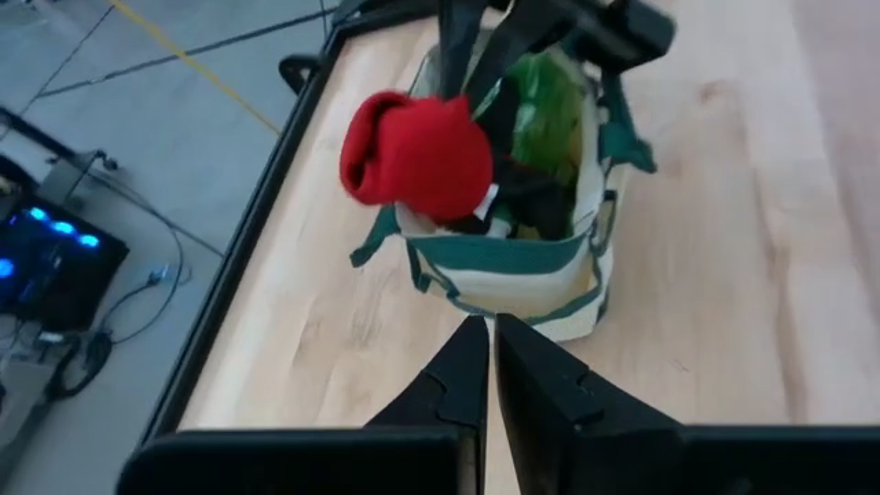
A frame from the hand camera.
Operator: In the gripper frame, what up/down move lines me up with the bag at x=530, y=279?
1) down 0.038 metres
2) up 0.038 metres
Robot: 1
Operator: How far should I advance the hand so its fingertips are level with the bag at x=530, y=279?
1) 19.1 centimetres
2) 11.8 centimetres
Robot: 2
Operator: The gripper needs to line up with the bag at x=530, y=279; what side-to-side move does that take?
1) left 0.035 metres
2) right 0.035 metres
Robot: 2
